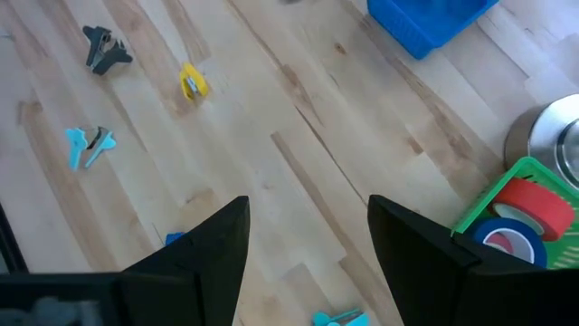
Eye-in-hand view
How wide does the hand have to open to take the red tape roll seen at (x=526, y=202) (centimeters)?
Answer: 3.4
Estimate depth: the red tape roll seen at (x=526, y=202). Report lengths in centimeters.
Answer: 25.0
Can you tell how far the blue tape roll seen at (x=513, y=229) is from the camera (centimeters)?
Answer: 25.4
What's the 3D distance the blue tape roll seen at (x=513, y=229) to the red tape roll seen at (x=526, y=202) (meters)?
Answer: 0.026
